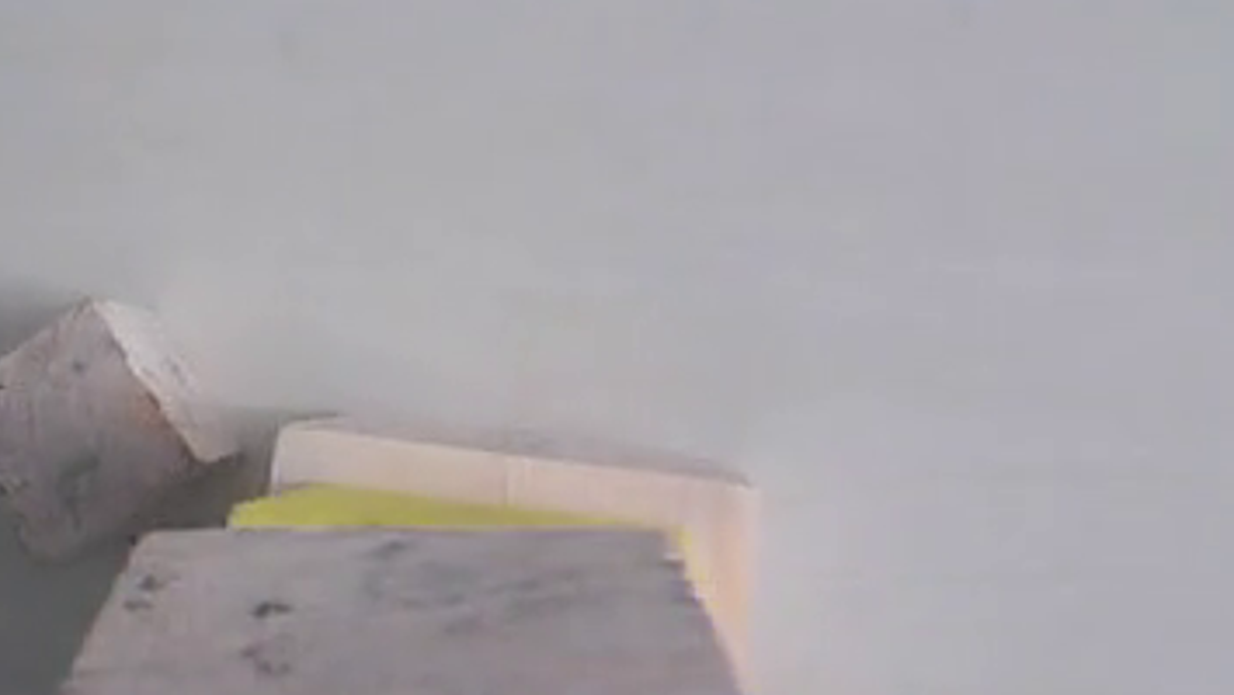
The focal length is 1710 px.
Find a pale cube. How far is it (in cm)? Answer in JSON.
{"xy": [596, 488], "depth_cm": 27.5}
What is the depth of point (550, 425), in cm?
35.6
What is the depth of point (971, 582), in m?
0.340
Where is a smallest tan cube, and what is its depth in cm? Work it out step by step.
Pixel: (78, 422)
Opposite edges: (1, 495), (178, 366)
Apparent size = √((178 − 1)² + (495 − 366)²) = 219 px
Real size ≈ 4.4 cm
Depth = focal length × real size / apparent size = 1710 × 4.4 / 219 = 34.4 cm
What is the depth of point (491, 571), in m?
0.134
